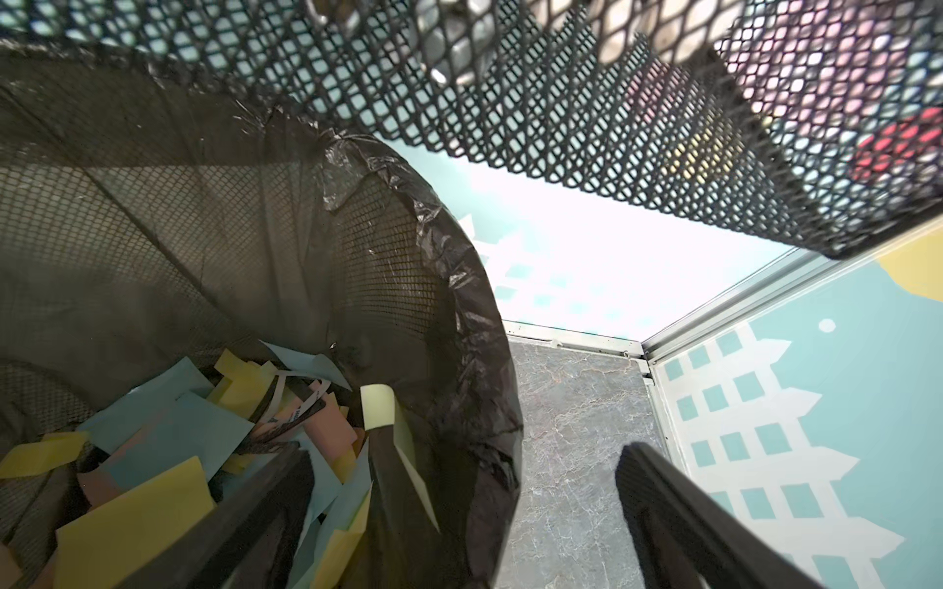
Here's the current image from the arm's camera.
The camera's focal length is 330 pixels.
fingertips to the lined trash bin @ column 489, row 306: 52mm
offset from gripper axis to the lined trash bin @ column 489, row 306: 8mm right and 27mm up
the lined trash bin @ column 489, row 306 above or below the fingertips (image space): above
